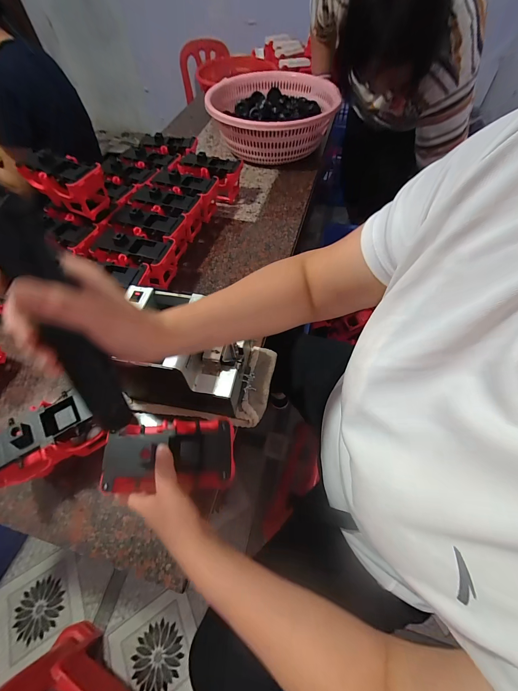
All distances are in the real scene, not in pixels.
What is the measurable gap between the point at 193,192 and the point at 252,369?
0.452 meters

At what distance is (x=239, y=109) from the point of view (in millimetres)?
920

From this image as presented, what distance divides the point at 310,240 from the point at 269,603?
175.1cm

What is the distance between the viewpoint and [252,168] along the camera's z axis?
0.883 meters

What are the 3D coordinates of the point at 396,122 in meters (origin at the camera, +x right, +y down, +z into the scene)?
(0.392, -0.634, 0.823)

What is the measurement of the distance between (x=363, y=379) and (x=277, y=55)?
4.660ft

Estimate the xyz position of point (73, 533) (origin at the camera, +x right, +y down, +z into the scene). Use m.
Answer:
(-0.245, 0.249, 0.382)

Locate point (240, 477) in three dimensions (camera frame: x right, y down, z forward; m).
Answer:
(-0.064, 0.470, 1.027)

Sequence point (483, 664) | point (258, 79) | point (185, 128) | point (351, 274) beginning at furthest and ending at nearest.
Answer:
point (185, 128) → point (258, 79) → point (351, 274) → point (483, 664)

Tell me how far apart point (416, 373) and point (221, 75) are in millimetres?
1417

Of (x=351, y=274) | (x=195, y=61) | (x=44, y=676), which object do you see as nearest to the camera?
(x=351, y=274)

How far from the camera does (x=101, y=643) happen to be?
0.805 metres

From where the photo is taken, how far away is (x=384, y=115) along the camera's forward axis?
2.634 ft

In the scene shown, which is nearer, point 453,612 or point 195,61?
point 453,612

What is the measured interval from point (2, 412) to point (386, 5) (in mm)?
995

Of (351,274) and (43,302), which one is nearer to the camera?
(43,302)

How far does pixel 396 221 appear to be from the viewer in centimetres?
25.1

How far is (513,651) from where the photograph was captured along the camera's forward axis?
143 mm

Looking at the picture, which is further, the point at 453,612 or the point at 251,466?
the point at 251,466

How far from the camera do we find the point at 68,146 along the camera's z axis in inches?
39.61

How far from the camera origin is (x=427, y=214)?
22.1 centimetres

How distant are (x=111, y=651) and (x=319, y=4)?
1.790m

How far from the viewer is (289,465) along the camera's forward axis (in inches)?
41.24
